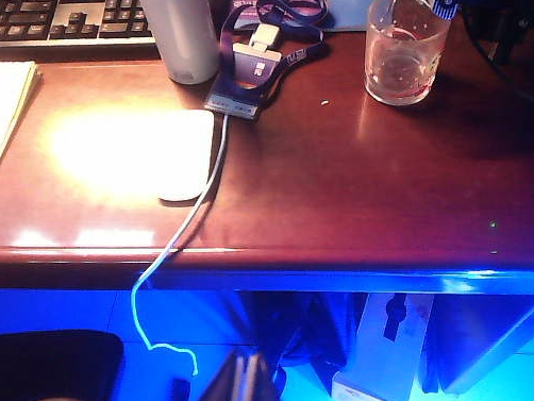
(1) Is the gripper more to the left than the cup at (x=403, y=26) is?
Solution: Yes.
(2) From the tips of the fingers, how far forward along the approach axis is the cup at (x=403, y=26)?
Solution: 432 mm.
